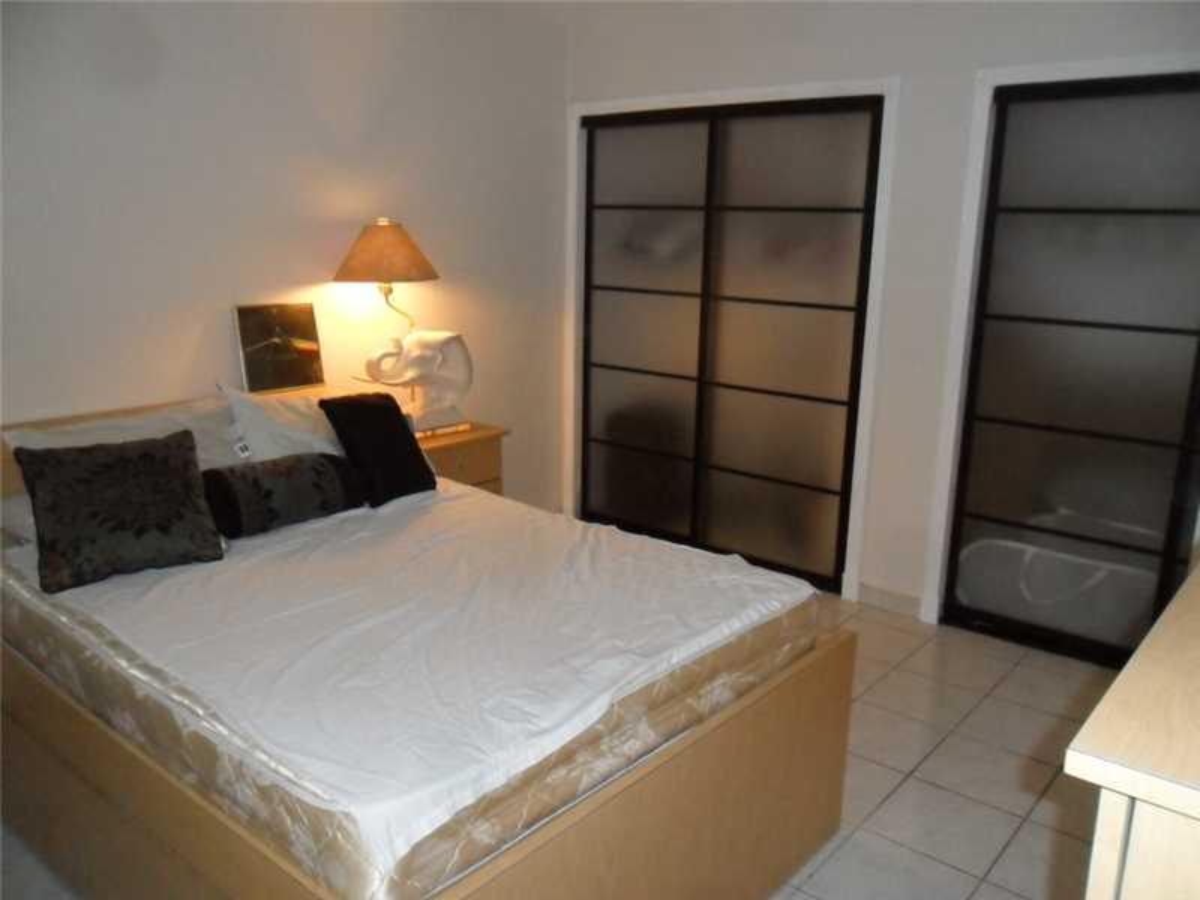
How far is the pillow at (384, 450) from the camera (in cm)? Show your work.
Opposite edges: (355, 394), (403, 497)
Real size: about 36.6 cm
Apparent size = sqrt((403 - 355)^2 + (497 - 394)^2) = 114 px
Focal length: about 940 px
Distance from the camera = focal length * real size / apparent size = 940 * 36.6 / 114 = 301.8 cm
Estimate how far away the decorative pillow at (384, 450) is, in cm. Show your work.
Opposite edges: (353, 394), (402, 498)
Real size: about 36.7 cm
Apparent size = sqrt((402 - 353)^2 + (498 - 394)^2) = 115 px
Distance from the camera = focal length * real size / apparent size = 940 * 36.7 / 115 = 300.0 cm
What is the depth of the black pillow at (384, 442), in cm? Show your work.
Opposite edges: (353, 394), (402, 498)
Real size: about 36.7 cm
Apparent size = sqrt((402 - 353)^2 + (498 - 394)^2) = 115 px
Distance from the camera = focal length * real size / apparent size = 940 * 36.7 / 115 = 300.0 cm
